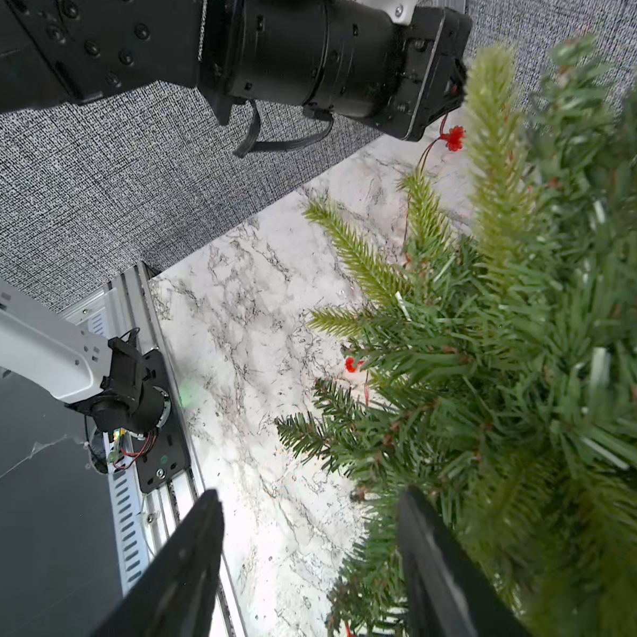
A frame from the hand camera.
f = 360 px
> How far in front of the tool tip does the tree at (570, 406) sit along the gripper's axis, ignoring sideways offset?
3.5 cm.
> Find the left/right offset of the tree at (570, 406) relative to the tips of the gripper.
8.9 cm to the right.
